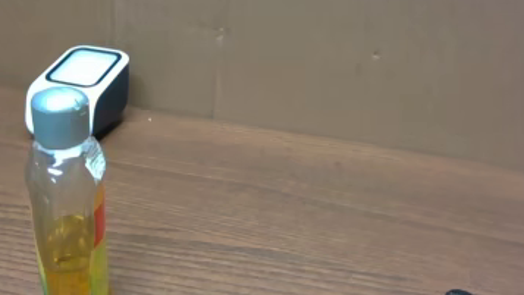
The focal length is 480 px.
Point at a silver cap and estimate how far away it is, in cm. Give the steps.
Position in the image: (59, 103)
Opposite edges: (58, 87), (62, 147)
Size in the image = sqrt((62 - 58)^2 + (147 - 87)^2) = 60 px
Physical size: about 3.3 cm
Depth = focal length * physical size / size in the image = 480 * 3.3 / 60 = 26.4 cm
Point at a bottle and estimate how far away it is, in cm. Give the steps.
Position in the image: (66, 168)
Opposite edges: (33, 217), (103, 214)
Size in the image = sqrt((103 - 33)^2 + (217 - 214)^2) = 70 px
Physical size: about 4.0 cm
Depth = focal length * physical size / size in the image = 480 * 4.0 / 70 = 27.4 cm
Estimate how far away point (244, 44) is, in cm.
61.0
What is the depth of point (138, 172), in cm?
51.6
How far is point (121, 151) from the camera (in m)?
0.56
